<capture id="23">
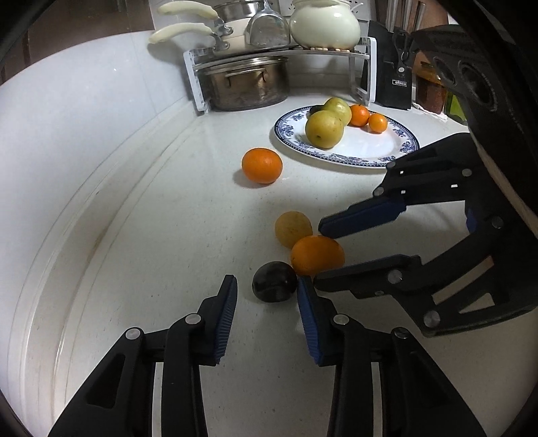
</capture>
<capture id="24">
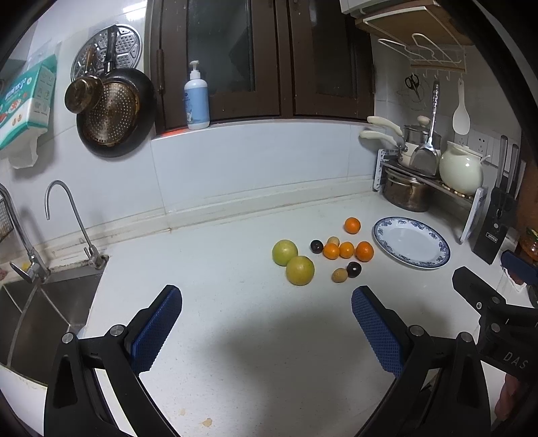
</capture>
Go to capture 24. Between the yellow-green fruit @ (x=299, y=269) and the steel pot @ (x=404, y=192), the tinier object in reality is the yellow-green fruit.
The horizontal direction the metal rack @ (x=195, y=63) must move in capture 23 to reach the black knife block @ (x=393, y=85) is right.
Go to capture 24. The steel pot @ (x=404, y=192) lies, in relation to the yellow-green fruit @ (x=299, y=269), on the right side of it in the image.
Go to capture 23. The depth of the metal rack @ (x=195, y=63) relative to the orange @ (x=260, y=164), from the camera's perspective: farther.
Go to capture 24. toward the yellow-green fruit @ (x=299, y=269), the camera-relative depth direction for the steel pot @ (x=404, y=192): closer
